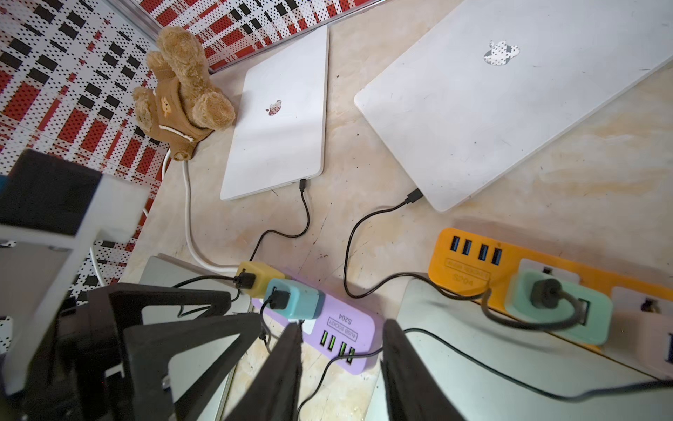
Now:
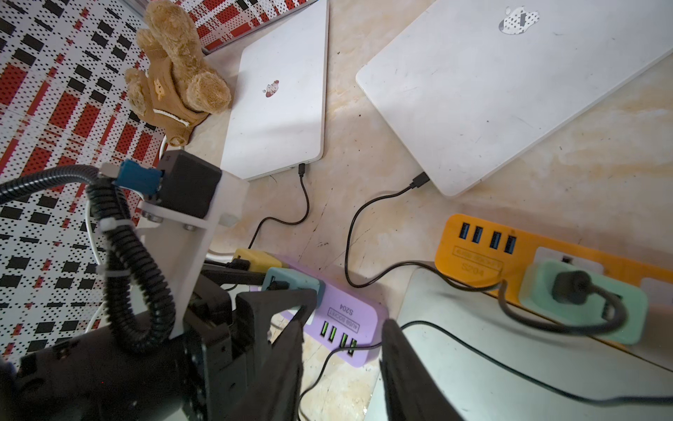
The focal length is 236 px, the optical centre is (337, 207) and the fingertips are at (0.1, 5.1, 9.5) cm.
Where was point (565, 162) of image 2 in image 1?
[545, 180]
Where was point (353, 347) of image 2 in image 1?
[352, 355]
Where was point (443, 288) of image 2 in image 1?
[436, 297]
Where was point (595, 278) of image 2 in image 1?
[566, 285]
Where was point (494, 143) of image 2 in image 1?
[481, 163]
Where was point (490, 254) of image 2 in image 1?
[479, 265]
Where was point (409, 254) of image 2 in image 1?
[404, 266]
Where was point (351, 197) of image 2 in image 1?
[349, 211]
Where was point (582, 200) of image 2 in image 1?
[562, 216]
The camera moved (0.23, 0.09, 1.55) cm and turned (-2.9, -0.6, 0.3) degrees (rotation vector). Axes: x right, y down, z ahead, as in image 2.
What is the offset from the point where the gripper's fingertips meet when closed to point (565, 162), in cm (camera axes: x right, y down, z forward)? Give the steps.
In image 1: (545, 180)
Lens distortion: small
Corrected for the turn = (545, 180) rotated by (2.9, 0.6, -0.3) degrees = (551, 166)
Shift in x = 551 - 565 = -14 px
Pixels from centre = 551 - 337 = 214 px
Depth = (focal length · move right - pixels from centre · move ahead) / shift = (236 · 0.23 - 214 · 1.55) / (-14) = (54.28 - 331.7) / (-14) = -277.42 / (-14) = 19.8 cm
Right of the camera ≈ 19.1 cm
Down from the camera ≈ -3.5 cm
Offset = (right, down, depth) - fingertips = (19.1, -3.5, 19.8) - (0.1, 5.1, 9.5) = (19.0, -8.6, 10.3) cm
Between the fingers? no
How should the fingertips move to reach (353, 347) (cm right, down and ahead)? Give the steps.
In image 1: (352, 355)
Lens distortion: small
Corrected for the turn = (352, 355) rotated by (2.9, 0.6, -0.3) degrees = (355, 339)
Shift in y = 339 - 347 = -8 px, too small to triangulate
Estimated depth ≈ 20.7 cm
Right of the camera ≈ 1.4 cm
Down from the camera ≈ 11.5 cm
Offset = (right, down, depth) - fingertips = (1.4, 11.5, 20.7) - (0.1, 5.1, 9.5) = (1.3, 6.4, 11.2) cm
Between the fingers? no
